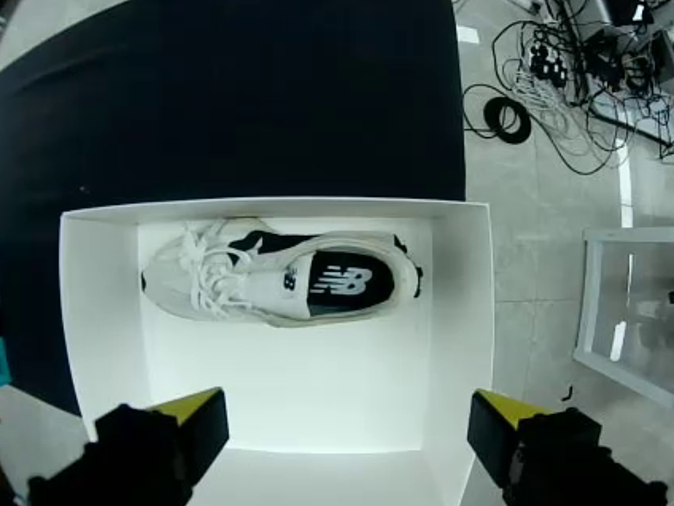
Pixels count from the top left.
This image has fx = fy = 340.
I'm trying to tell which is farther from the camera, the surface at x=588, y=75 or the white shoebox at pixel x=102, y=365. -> the surface at x=588, y=75
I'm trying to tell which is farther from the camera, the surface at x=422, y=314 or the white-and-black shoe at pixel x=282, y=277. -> the surface at x=422, y=314
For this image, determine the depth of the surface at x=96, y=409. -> 25.8 cm
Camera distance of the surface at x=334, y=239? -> 29.2 cm
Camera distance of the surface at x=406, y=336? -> 37.1 cm
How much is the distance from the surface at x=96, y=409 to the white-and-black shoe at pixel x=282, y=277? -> 25.5 cm
